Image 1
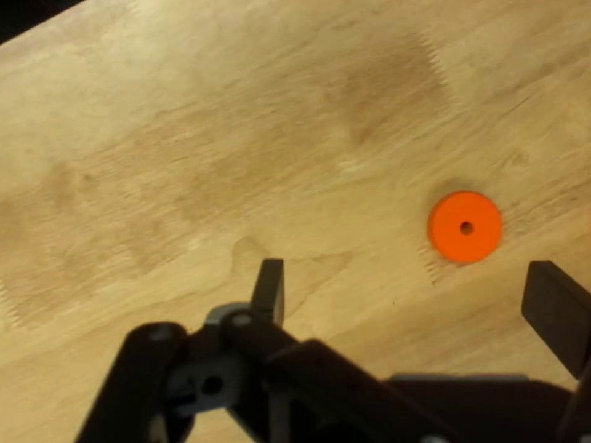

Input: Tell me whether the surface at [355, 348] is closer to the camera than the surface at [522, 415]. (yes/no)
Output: no
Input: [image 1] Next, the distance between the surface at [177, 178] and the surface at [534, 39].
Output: 20.6 cm
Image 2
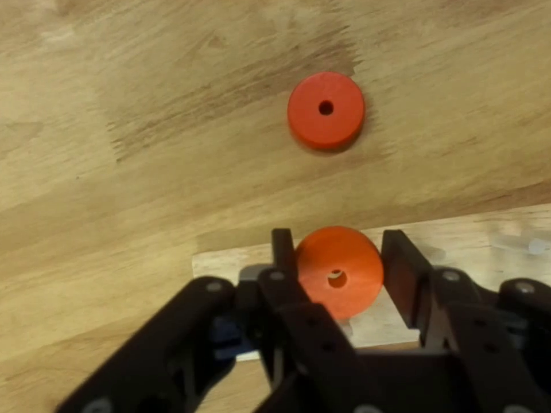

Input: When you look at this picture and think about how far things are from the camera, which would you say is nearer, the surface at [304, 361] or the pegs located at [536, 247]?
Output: the surface at [304, 361]
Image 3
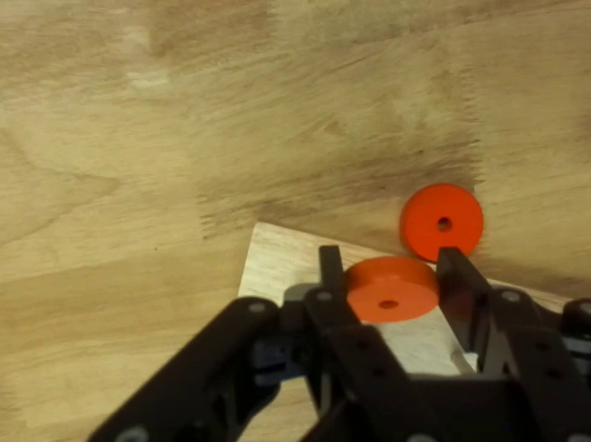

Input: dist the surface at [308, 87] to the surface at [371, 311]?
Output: 10.5 cm
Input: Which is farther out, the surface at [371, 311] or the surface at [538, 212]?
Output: the surface at [538, 212]
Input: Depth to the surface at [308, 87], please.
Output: 20.7 cm
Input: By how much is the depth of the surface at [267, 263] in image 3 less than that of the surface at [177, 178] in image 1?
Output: 3.3 cm
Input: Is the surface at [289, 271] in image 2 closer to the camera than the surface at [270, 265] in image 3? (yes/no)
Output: yes
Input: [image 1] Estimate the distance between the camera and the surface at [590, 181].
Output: 23.4 cm
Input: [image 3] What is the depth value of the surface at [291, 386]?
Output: 22.8 cm
